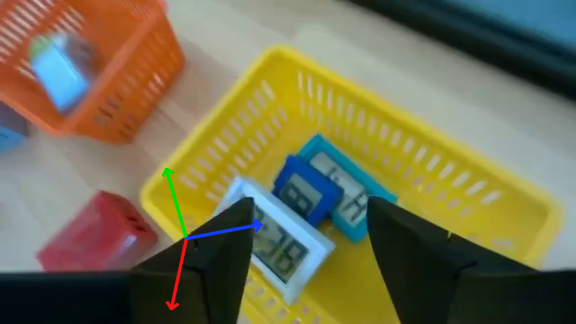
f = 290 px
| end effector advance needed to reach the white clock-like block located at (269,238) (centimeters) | 3 |
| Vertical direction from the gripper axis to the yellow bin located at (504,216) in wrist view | down |
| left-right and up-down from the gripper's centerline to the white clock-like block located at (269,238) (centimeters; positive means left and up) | [2, -4] |
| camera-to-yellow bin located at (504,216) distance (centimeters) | 13 |
